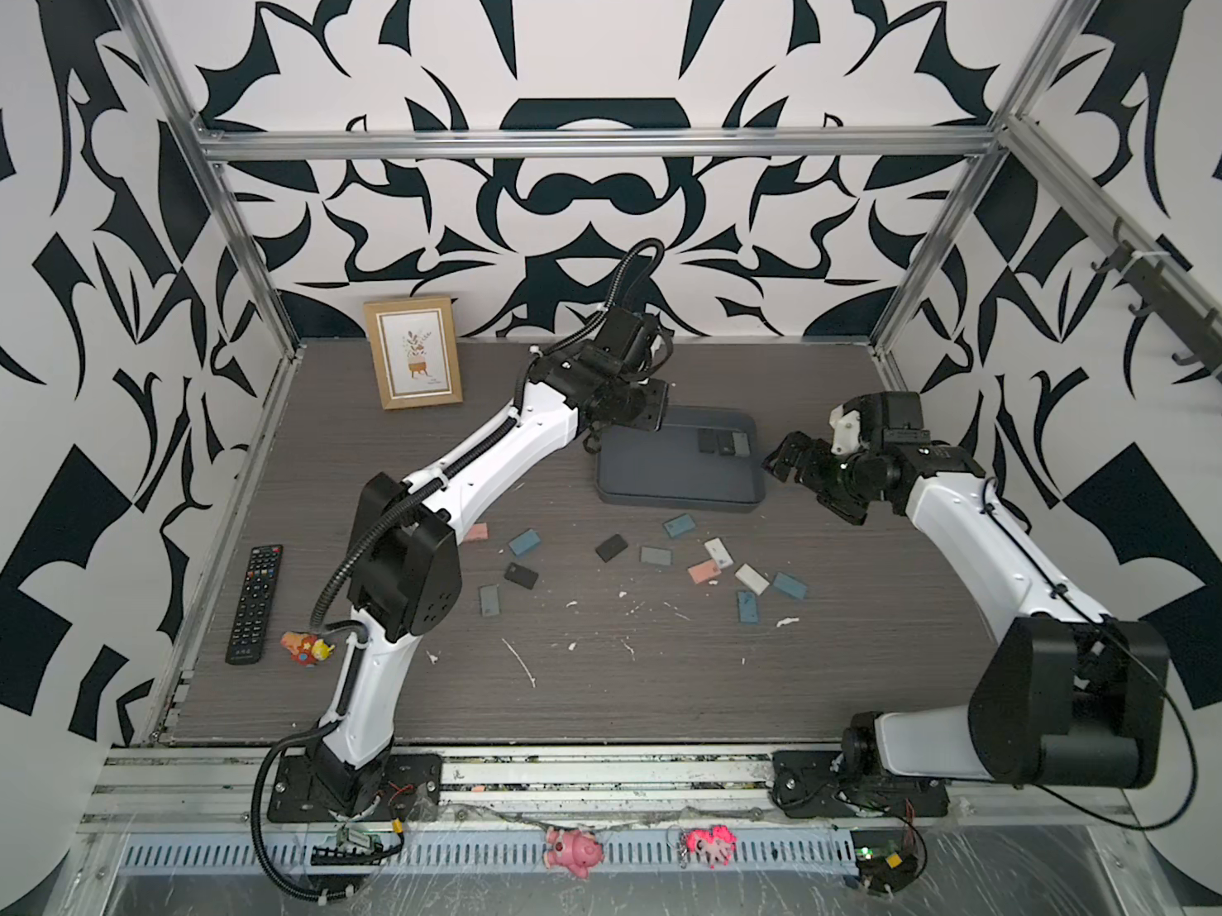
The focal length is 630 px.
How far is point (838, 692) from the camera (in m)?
0.83
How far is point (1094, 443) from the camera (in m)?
0.74
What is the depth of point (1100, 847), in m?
0.72
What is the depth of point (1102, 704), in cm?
45.5
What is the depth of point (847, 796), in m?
0.73
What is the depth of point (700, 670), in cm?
85.1
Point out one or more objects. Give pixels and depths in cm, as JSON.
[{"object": "teal eraser", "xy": [676, 525], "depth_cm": 97.6}, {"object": "grey eraser", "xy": [782, 582], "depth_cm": 91.8}, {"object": "black remote control", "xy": [264, 564], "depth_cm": 92.1}, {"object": "white eraser", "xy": [718, 551], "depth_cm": 94.9}, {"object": "small red yellow toy", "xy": [306, 649], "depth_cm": 82.6}, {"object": "pink eraser", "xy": [707, 571], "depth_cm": 92.2}]
